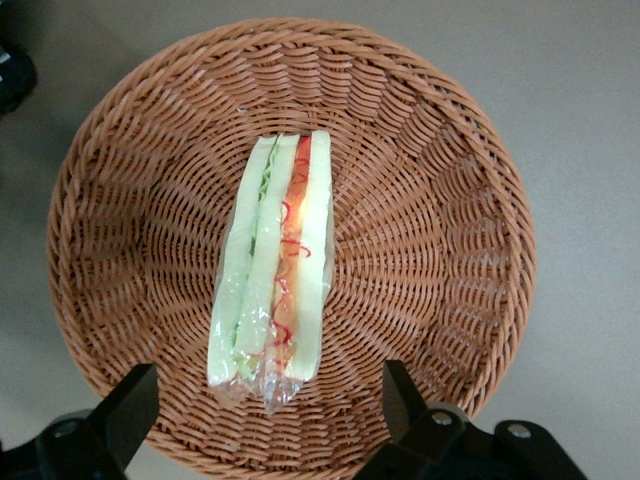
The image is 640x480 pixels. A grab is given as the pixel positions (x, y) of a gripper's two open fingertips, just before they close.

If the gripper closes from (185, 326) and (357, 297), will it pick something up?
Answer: Yes

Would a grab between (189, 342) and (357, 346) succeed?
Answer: Yes

